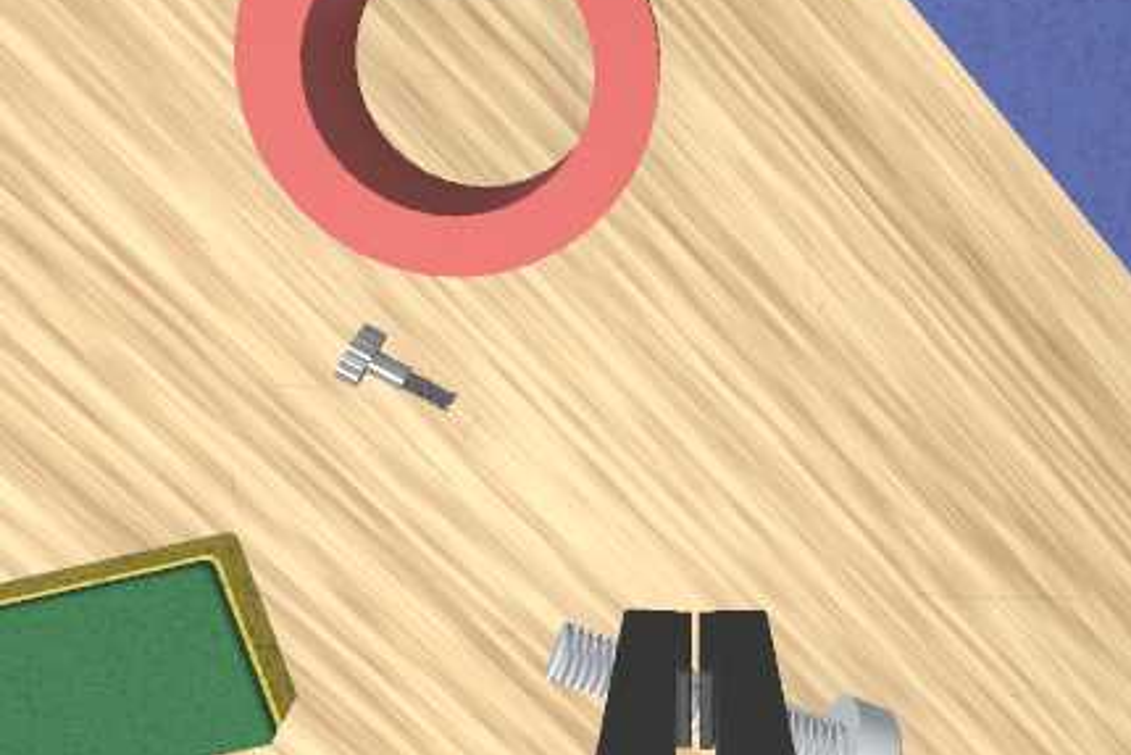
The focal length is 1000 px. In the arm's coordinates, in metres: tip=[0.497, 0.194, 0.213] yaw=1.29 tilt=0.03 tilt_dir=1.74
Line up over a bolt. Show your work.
Bolt: pixel (387, 369)
Where the gripper would land: (680, 322)
Error right in the picture ≈ -0.092 m
Error up in the picture ≈ -0.010 m
Picture right, in the arm's axes = (cos(yaw), sin(yaw)) = (cos(1.29), sin(1.29)) = (0.277, 0.961)
Picture up, in the arm's axes = (-sin(yaw), cos(yaw)) = (-0.961, 0.277)
Move = error right * picture right + error up * picture up = -0.092 * (0.277, 0.961) + (-0.010) * (-0.961, 0.277) = (-0.016, -0.091) m
Target = tip + move = (0.497, 0.194) + (-0.016, -0.091) = (0.481, 0.103) m
Length of the move = sqrt((-0.016)^2 + (-0.091)^2) = 0.092 m
Lined up to begin with (within 0.02 m)? 0.092 >= 0.02, so no
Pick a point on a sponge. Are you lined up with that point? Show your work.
Sponge: pixel (140, 658)
Where the gripper would land: (680, 322)
Error right in the picture ≈ -0.176 m
Error up in the picture ≈ -0.105 m
Picture right, in the arm's axes = (cos(yaw), sin(yaw)) = (cos(1.29), sin(1.29)) = (0.277, 0.961)
Picture up, in the arm's axes = (-sin(yaw), cos(yaw)) = (-0.961, 0.277)
Move = error right * picture right + error up * picture up = -0.176 * (0.277, 0.961) + (-0.105) * (-0.961, 0.277) = (0.052, -0.198) m
Target = tip + move = (0.497, 0.194) + (0.052, -0.198) = (0.549, -0.004) m
Length of the move = sqrt(0.052^2 + (-0.198)^2) = 0.205 m
Lined up (within 0.02 m)? 0.205 >= 0.02, so no
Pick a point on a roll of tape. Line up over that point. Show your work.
Roll of tape: pixel (327, 101)
Where the gripper would land: (680, 322)
Error right in the picture ≈ -0.098 m
Error up in the picture ≈ 0.075 m
Picture right, in the arm's axes = (cos(yaw), sin(yaw)) = (cos(1.29), sin(1.29)) = (0.277, 0.961)
Picture up, in the arm's axes = (-sin(yaw), cos(yaw)) = (-0.961, 0.277)
Move = error right * picture right + error up * picture up = -0.098 * (0.277, 0.961) + 0.075 * (-0.961, 0.277) = (-0.099, -0.073) m
Target = tip + move = (0.497, 0.194) + (-0.099, -0.073) = (0.398, 0.121) m
Length of the move = sqrt((-0.099)^2 + (-0.073)^2) = 0.123 m
Lined up to begin with (within 0.02 m)? 0.123 >= 0.02, so no
